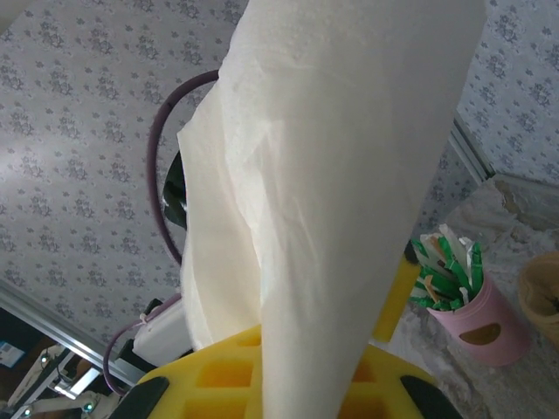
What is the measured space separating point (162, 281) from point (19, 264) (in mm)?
312

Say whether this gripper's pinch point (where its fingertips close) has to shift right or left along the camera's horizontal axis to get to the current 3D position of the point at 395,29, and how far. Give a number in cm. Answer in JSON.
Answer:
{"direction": "right", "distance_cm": 2.0}

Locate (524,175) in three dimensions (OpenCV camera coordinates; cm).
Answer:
(56.0, -7.8, 77.5)

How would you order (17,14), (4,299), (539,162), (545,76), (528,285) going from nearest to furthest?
(528,285), (545,76), (17,14), (539,162), (4,299)

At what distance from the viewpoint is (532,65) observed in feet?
1.755

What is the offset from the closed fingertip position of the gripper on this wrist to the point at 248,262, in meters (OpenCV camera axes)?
(-0.011, -0.019, 0.011)

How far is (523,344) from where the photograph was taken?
1.710 ft

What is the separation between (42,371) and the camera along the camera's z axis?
0.915 meters

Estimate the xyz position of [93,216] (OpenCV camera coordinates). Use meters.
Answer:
(-0.419, 0.016, 0.761)

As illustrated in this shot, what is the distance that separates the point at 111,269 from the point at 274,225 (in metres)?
0.854

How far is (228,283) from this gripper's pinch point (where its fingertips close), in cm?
2.7

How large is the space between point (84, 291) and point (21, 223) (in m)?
0.206

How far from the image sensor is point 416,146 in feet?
0.202

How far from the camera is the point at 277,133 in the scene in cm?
6.4

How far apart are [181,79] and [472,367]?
767 mm

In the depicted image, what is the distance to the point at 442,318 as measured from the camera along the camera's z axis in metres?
0.509

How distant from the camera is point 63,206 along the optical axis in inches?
29.26

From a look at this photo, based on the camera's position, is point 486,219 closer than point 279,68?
No

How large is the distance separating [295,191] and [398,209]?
0.062 ft

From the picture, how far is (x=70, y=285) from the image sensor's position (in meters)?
0.797

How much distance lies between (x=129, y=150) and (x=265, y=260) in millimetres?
758

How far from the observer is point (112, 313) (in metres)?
0.836

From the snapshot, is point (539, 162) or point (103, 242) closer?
point (539, 162)

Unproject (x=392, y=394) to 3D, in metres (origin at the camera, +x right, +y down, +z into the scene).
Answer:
(0.019, 0.031, 0.057)

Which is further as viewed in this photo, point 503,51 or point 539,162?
point 539,162

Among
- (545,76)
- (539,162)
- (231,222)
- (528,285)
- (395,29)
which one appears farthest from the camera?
(539,162)

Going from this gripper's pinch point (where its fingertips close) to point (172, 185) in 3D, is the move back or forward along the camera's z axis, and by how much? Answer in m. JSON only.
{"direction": "forward", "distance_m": 0.150}
